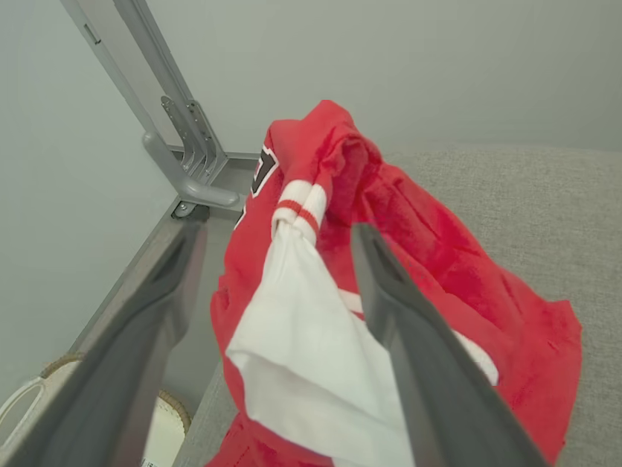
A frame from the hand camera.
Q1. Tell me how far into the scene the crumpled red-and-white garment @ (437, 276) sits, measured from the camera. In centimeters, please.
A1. 19.7

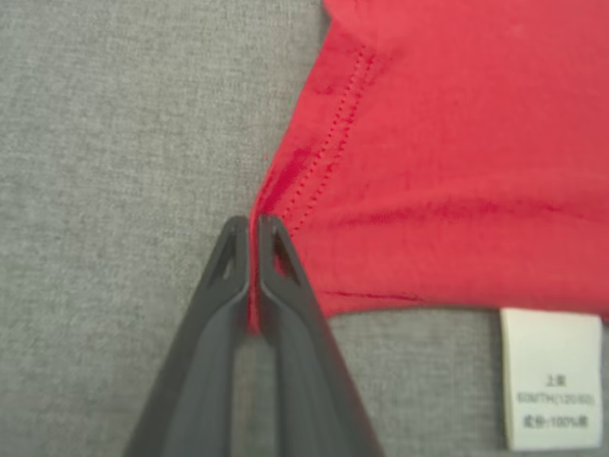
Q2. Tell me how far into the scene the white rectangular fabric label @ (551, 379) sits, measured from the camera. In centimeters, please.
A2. 10.6

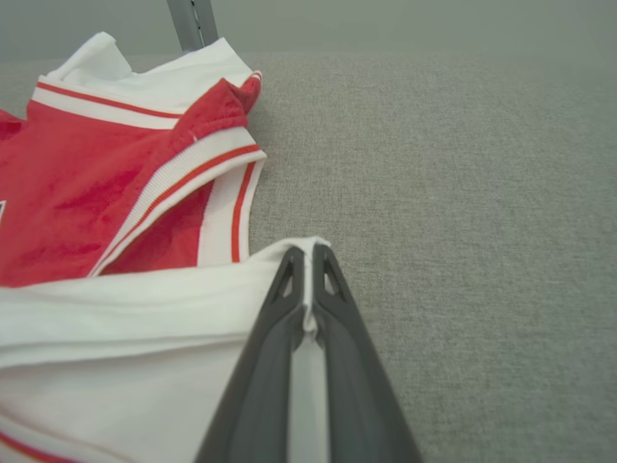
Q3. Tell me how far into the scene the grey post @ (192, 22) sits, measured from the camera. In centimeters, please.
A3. 54.6

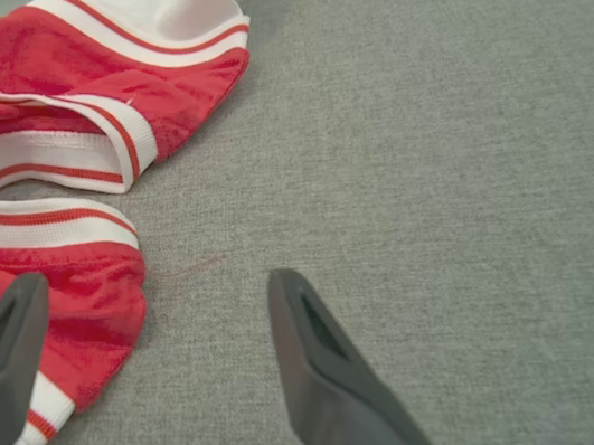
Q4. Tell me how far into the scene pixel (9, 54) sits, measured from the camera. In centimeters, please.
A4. 23.0

